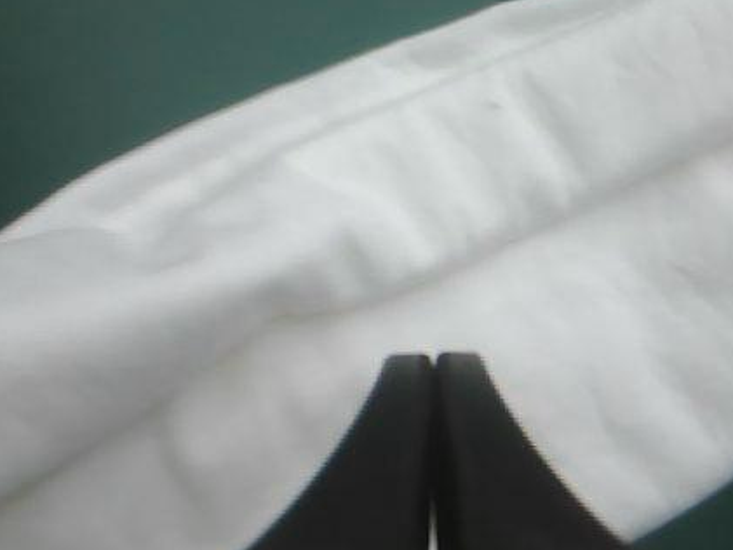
**Please estimate how far the surface at (211, 67) lies from the surface at (652, 462). I need it in inches.**
5.8 inches

**Please estimate how far the surface at (359, 33) lies from the surface at (408, 28). I need it in inches.**
0.5 inches

**Please estimate how far the surface at (599, 498) lies from the surface at (486, 68). I need it in inches.**
4.4 inches

**Please tell me the depth of the surface at (237, 87) as seen from the camera. I need it in inches.**
8.6 inches

**quick q: the surface at (486, 68) under 4 inches from the cam?**
no

**What's the camera's distance to the surface at (652, 462) in inches?**
8.5 inches

**Tell me the distance from the viewpoint to the surface at (211, 67). I need it in inches.**
8.6 inches

**Does the gap between the lens and the surface at (359, 33) exceed 4 inches?**
yes

